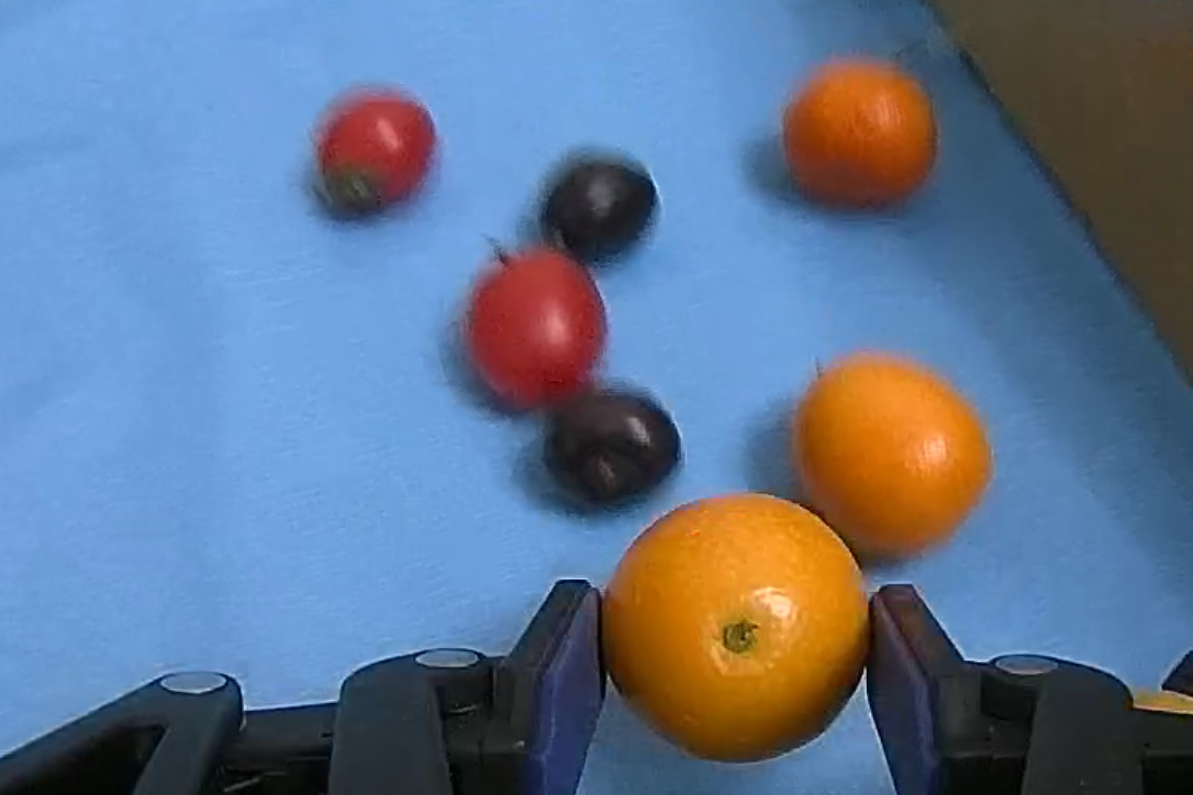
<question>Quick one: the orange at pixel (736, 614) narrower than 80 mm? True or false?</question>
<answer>True.</answer>
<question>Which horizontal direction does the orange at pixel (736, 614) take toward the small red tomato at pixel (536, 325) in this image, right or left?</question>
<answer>Left.</answer>
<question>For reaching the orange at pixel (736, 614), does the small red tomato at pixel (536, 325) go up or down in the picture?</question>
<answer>Down.</answer>
